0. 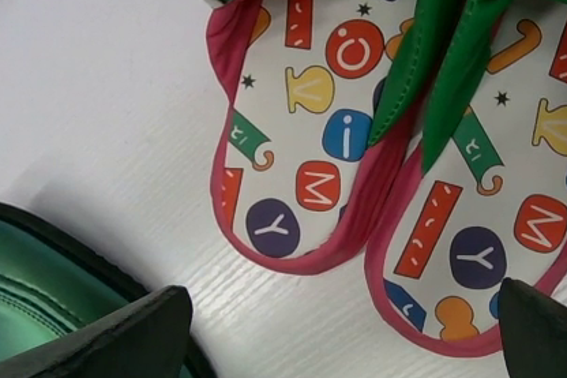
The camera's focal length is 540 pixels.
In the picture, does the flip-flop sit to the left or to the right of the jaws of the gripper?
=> right
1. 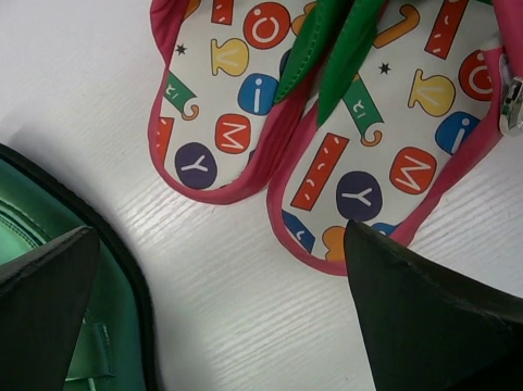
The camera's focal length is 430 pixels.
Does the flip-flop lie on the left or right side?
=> right
